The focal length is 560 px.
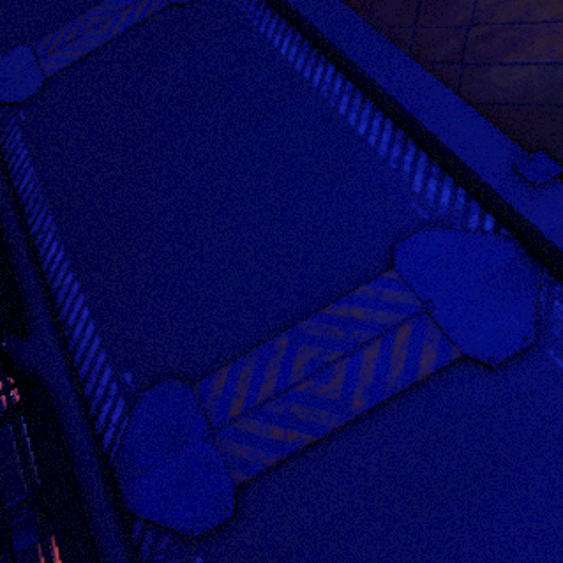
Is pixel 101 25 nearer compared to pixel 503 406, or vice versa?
pixel 503 406

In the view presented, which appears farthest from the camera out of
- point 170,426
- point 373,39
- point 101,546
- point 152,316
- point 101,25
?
point 101,25

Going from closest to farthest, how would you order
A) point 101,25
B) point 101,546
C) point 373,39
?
point 101,546 → point 373,39 → point 101,25

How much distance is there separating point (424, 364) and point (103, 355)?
7.75ft

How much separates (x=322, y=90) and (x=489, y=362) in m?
2.79

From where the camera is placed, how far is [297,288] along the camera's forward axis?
14.0 feet

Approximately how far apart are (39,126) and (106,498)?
404 cm

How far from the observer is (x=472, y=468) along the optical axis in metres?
3.51

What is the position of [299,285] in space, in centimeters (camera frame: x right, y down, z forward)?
(10, 2, 428)

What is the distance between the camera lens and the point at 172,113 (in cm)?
543

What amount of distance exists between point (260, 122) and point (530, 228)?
241 centimetres

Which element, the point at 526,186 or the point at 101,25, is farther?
the point at 101,25

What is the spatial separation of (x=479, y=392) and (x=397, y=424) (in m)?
0.53

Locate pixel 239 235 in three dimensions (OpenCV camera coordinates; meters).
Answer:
(-0.37, -0.38, 4.60)

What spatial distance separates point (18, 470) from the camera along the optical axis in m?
17.9

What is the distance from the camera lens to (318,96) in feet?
16.8

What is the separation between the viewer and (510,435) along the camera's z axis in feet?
11.7

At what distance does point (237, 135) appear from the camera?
5116 mm

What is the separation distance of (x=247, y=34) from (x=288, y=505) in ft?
14.8

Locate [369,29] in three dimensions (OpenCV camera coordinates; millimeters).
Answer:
(756, -2278, 5186)

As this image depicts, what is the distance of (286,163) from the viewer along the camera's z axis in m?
4.85

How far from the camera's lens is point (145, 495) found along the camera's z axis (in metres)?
3.72

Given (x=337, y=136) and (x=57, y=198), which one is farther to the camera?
(x=57, y=198)
